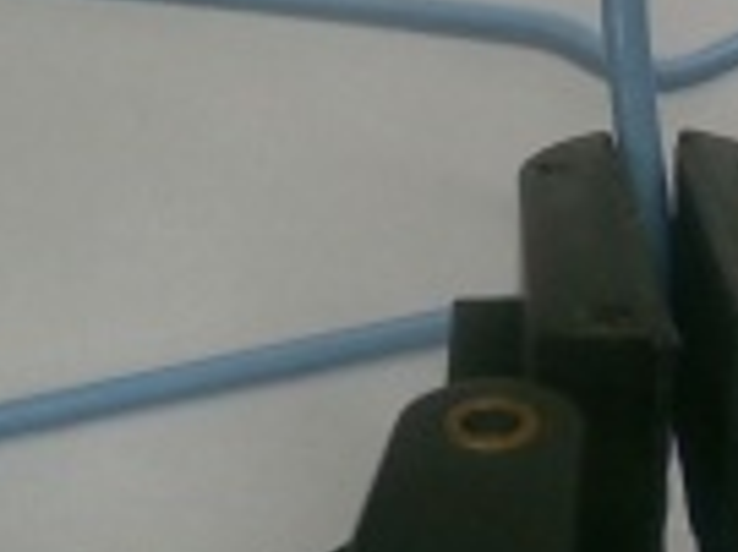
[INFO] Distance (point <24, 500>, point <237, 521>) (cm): 3
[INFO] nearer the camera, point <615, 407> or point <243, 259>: point <615, 407>
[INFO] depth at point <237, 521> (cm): 18
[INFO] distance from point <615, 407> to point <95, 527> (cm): 12
